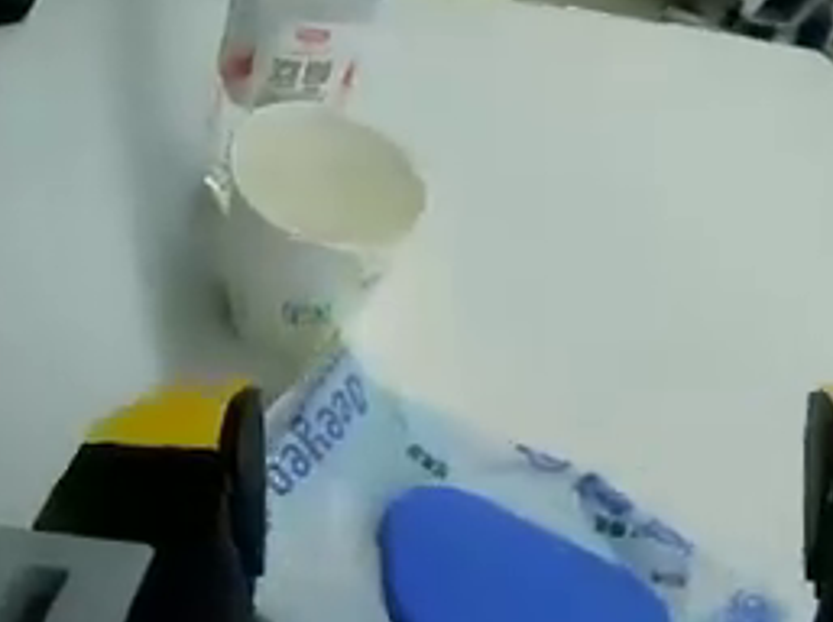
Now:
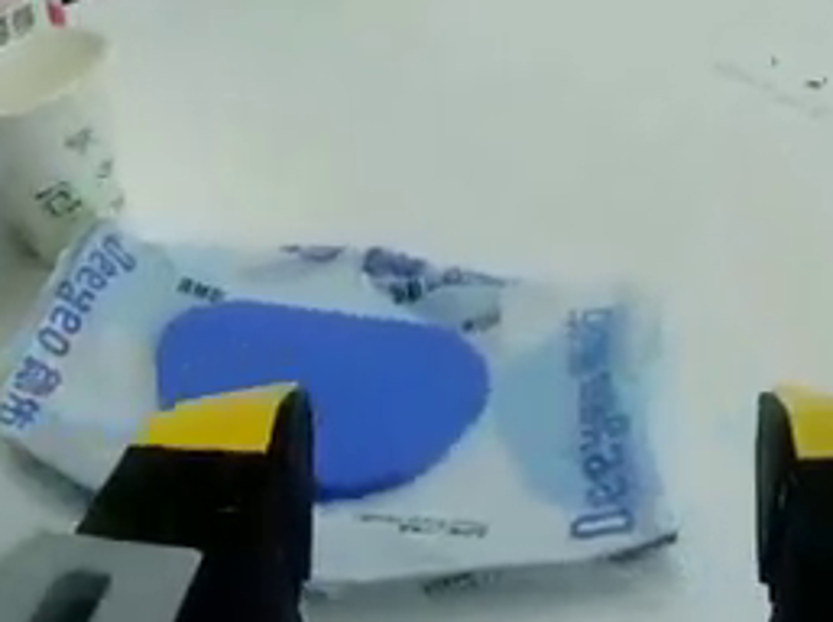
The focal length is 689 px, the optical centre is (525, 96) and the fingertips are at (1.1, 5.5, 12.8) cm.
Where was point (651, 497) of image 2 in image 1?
out of view
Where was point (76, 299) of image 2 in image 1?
[310, 441]
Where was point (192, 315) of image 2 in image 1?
[419, 492]
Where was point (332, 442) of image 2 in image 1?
out of view
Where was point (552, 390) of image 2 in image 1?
out of view
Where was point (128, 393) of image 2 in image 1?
[349, 559]
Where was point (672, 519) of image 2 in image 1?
out of view
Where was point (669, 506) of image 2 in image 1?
out of view
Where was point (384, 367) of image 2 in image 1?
[582, 596]
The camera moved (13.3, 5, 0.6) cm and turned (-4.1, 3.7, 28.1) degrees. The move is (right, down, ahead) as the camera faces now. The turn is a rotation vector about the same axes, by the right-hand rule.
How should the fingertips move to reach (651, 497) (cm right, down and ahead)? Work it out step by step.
Same point in image 1: out of view, so can't triangulate
Depth by eye ≈ 15.0 cm
Right of the camera ≈ 3.2 cm
Down from the camera ≈ 10.1 cm
From the fingertips = (right, down, depth) − fingertips = (3.2, 10.1, 15.0) − (1.1, 5.5, 12.8) = (2.1, 4.6, 2.2) cm
If I closed now, would that point be between the fingertips? no
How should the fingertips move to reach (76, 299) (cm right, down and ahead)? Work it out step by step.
Same point in image 1: (310, 441)
Lens distortion: too large to triangulate
Depth by eye ≈ 19.5 cm
Right of the camera ≈ -15.7 cm
Down from the camera ≈ 7.1 cm
From the fingertips = (right, down, depth) − fingertips = (-15.7, 7.1, 19.5) − (1.1, 5.5, 12.8) = (-16.8, 1.6, 6.7) cm
If I closed now, would that point be between the fingertips? no
